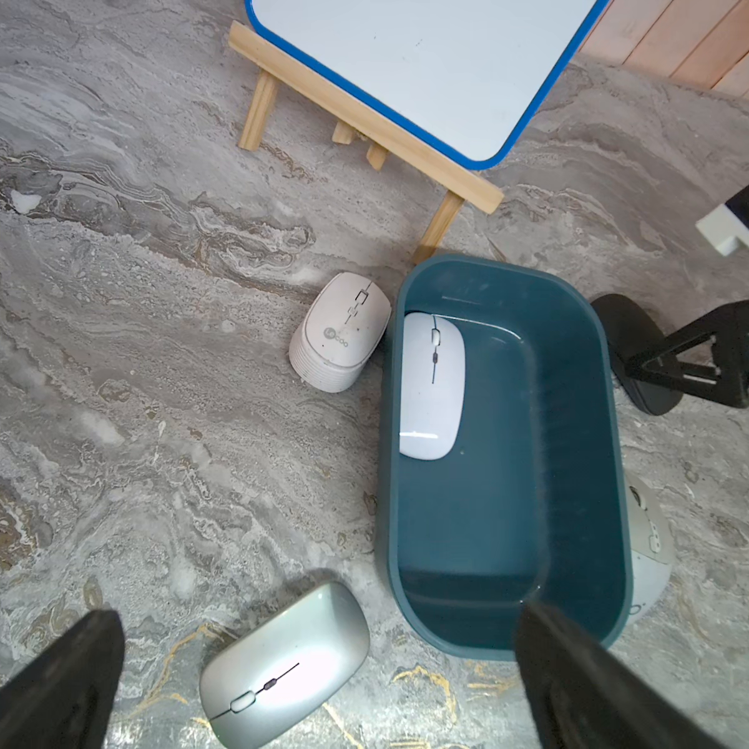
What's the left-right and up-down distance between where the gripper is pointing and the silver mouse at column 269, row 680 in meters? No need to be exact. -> 0.03 m left, then 0.18 m down
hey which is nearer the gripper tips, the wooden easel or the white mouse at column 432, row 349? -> the white mouse
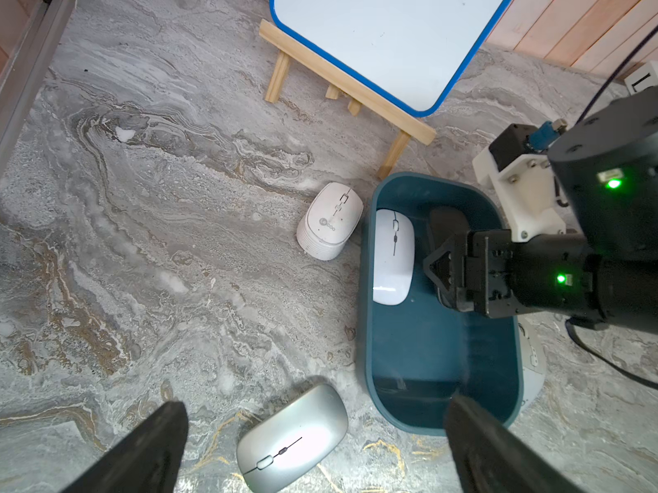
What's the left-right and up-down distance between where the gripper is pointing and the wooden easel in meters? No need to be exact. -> 0.03 m right, then 0.10 m up
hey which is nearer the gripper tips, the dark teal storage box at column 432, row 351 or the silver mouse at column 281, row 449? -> the silver mouse
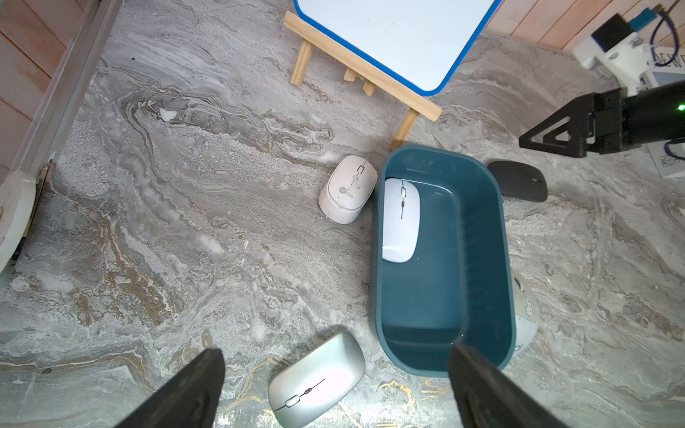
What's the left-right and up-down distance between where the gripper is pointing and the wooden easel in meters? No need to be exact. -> 0.03 m right, then 0.11 m up
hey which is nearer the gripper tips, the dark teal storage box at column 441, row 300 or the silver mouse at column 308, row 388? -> the silver mouse
